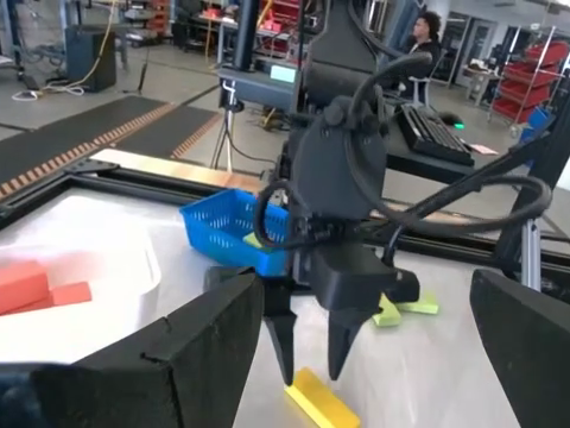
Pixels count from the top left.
Taking x as the pixel column, increasing rightward, which object would argmin over x return: the yellow block at (314, 397) or the yellow-green block at (430, 309)?

the yellow block

Suppose the yellow block at (314, 397) is dragged straight away from the red block at (74, 293). Which way does it move in the camera's view, left or right?

right

If the red block at (74, 293) were turned to face toward the yellow-green block at (430, 309), which way would it face in the image, right or left?

right

If this were one lens of a stereo pair, which would show the smaller disparity between left and right images: the yellow block at (314, 397) or the yellow-green block at (430, 309)?

the yellow-green block

